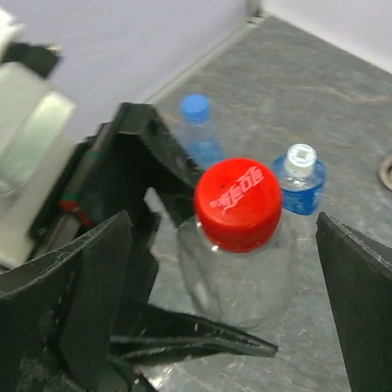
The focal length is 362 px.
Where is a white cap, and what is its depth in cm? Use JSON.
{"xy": [302, 158], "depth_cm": 39.1}
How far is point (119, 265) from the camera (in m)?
0.133
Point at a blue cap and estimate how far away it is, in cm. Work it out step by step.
Location: (196, 108)
Edges: (195, 94), (195, 123)
Span in the image = 123 - 94 = 29 px
Physical span ≈ 3.4 cm
Depth = focal length · physical span / span in the image = 362 · 3.4 / 29 = 42.4 cm
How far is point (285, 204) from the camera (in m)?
0.449
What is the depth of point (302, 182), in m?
0.411
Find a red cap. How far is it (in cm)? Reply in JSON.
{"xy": [238, 204], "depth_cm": 11.7}
